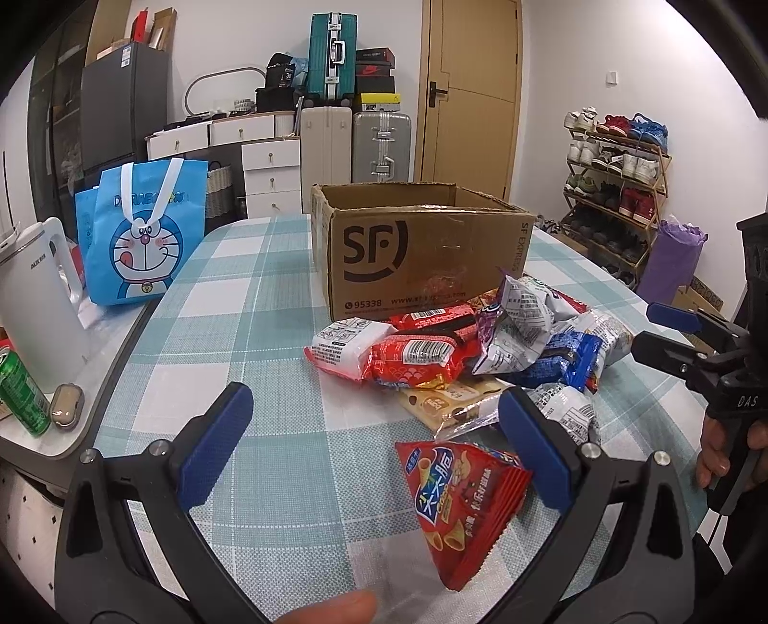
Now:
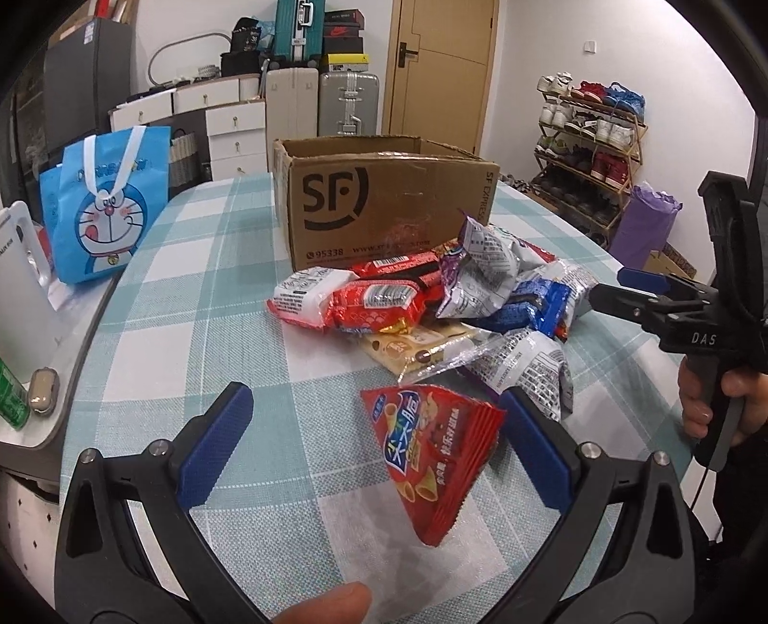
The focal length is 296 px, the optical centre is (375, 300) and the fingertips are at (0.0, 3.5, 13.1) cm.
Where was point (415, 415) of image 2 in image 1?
[448, 470]
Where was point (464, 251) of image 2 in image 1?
[501, 309]
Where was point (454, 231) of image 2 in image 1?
[491, 284]
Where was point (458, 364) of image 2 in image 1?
[492, 420]
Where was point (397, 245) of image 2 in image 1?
[434, 297]
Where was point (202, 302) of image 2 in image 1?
[238, 344]
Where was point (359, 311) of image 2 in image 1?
[398, 366]
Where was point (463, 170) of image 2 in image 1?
[500, 222]
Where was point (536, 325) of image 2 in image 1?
[568, 379]
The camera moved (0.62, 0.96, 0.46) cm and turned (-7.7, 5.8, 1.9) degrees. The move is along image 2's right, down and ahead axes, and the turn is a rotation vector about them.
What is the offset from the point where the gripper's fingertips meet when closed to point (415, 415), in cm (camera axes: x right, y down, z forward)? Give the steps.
In image 1: (448, 470)
Lens distortion: too large to triangulate
Estimated depth ≈ 11.5 cm
Right of the camera ≈ 1.7 cm
Down from the camera ≈ 4.8 cm
Offset = (right, down, depth) − fingertips = (1.7, 4.8, 11.5) − (0.0, 3.5, 13.1) = (1.7, 1.3, -1.6) cm
If I closed now, would that point be between the fingertips? yes
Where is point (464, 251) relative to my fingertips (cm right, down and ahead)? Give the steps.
In image 1: (501, 309)
Lens distortion: too large to triangulate
Estimated depth ≈ 17.4 cm
Right of the camera ≈ 5.5 cm
Down from the camera ≈ -3.0 cm
Offset = (right, down, depth) − fingertips = (5.5, -3.0, 17.4) − (0.0, 3.5, 13.1) = (5.5, -6.5, 4.3) cm
If I closed now, would that point be between the fingertips? no
